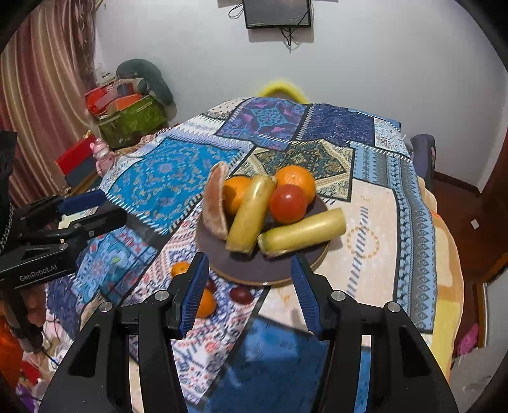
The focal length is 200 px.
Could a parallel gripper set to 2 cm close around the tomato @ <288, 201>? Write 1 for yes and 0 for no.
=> 0
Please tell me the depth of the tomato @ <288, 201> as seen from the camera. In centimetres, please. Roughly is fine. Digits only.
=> 23
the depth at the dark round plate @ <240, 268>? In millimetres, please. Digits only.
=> 239
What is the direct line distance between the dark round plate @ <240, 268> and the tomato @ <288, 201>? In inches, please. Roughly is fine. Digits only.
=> 4
